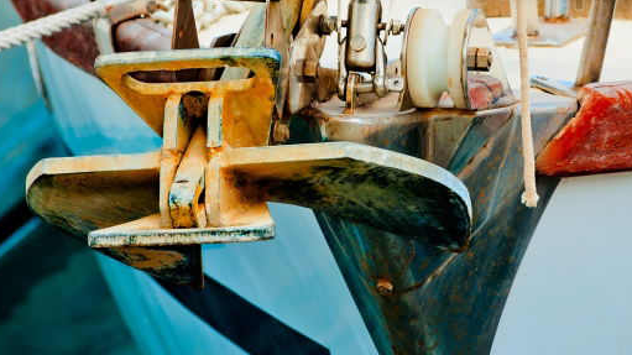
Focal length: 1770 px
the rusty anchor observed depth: 1.5 meters.
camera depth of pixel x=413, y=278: 1.7 meters.
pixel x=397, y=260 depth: 1.7 meters.
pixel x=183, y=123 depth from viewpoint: 1.5 meters.
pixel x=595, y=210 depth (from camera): 1.8 meters.
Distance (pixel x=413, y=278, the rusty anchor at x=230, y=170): 0.3 meters.
